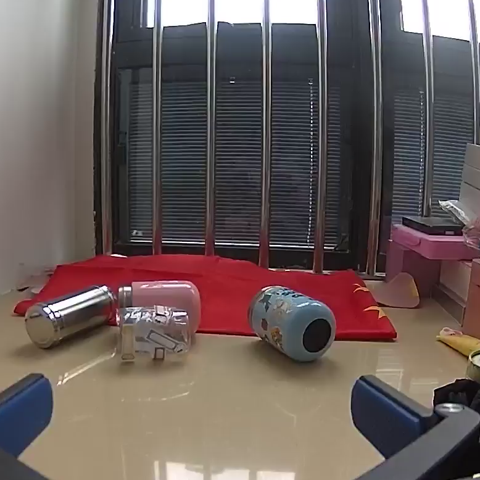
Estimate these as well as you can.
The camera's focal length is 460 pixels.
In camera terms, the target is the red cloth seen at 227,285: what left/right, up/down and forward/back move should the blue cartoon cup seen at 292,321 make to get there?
left by 0.066 m; up by 0.036 m; forward by 0.293 m
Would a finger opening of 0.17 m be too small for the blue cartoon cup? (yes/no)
no
